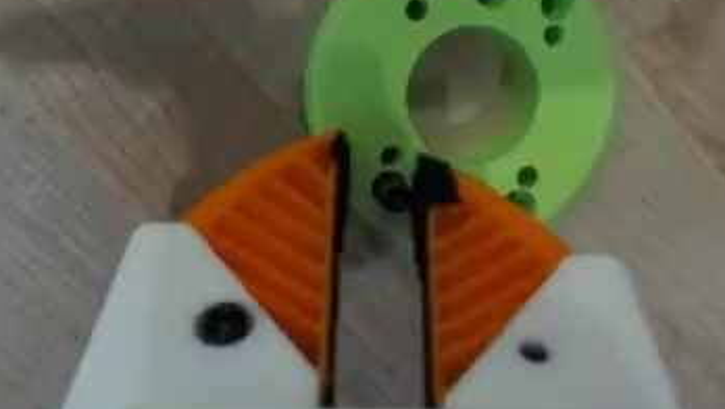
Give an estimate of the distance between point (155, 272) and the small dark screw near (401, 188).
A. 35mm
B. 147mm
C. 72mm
C.
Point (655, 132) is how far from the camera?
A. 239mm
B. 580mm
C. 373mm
A.
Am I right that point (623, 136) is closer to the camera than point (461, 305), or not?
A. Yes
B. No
B.
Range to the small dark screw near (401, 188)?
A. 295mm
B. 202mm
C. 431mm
B.
